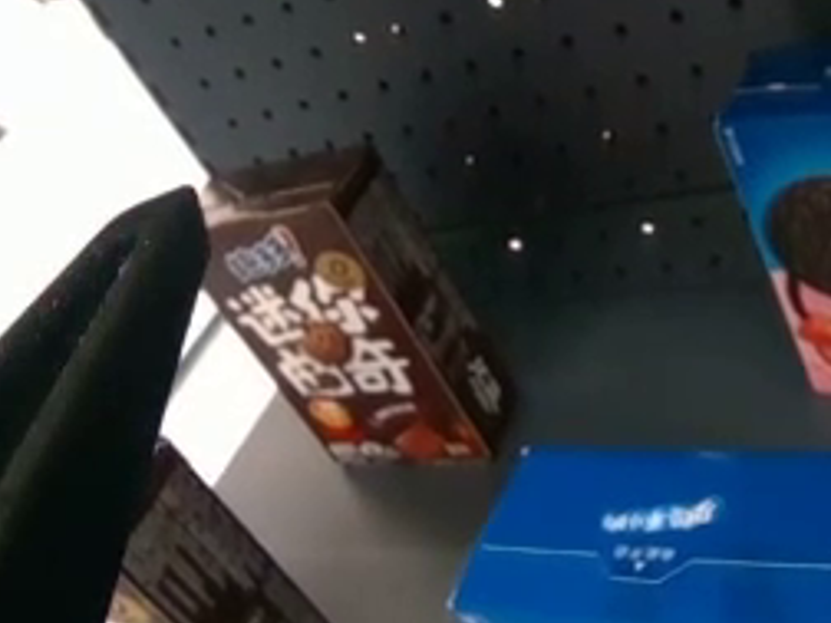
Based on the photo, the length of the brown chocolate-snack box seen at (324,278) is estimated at 16 cm.
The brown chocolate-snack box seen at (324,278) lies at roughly 44 cm from the camera.
